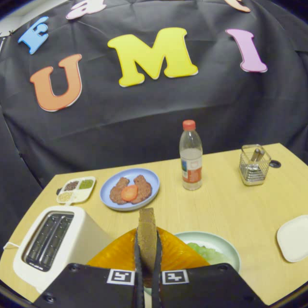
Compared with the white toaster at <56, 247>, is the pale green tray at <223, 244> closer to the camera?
No.

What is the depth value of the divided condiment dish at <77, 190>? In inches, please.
21.5 inches.

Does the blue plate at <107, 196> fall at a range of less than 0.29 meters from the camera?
No.

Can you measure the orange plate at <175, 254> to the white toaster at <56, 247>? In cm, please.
20.3 centimeters.

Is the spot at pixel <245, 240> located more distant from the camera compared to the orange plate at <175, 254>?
Yes.

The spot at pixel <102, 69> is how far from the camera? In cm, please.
59.3 centimeters.

